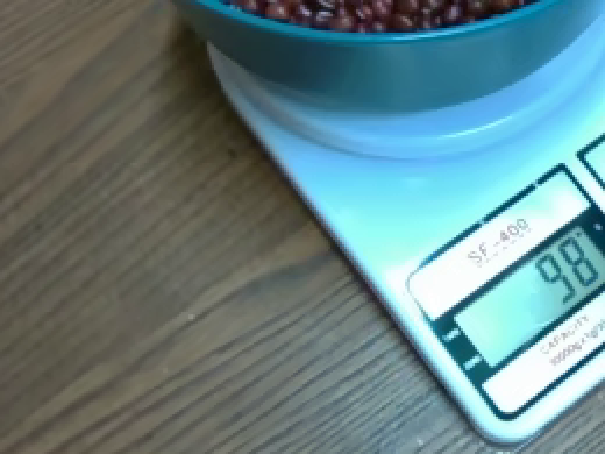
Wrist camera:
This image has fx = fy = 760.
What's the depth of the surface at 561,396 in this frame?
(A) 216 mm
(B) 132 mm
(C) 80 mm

A

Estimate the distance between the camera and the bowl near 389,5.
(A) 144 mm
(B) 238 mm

B

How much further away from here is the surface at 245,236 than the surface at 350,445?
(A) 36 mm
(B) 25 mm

A

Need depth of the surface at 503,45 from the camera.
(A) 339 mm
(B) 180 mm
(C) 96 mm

B

